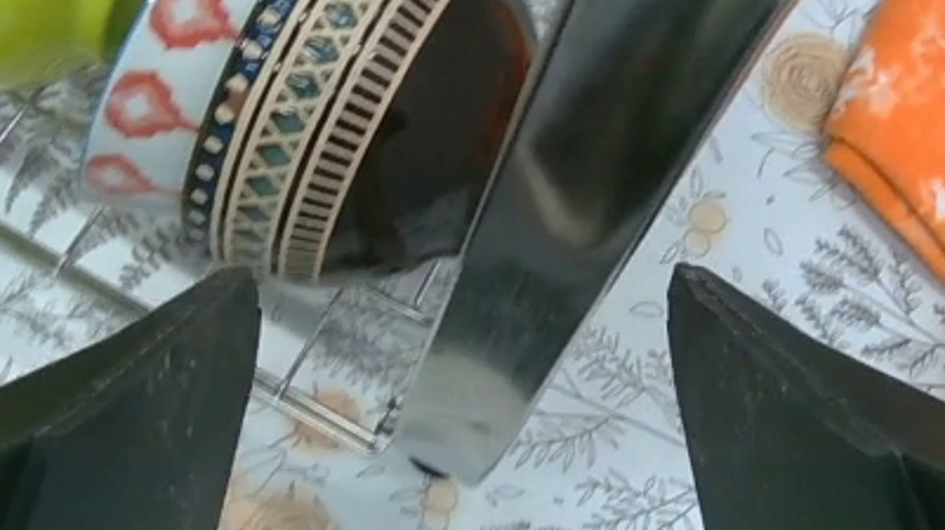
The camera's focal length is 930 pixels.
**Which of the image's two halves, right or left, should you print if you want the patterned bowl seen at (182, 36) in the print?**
Left

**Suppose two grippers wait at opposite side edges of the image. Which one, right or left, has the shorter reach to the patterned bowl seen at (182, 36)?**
Left

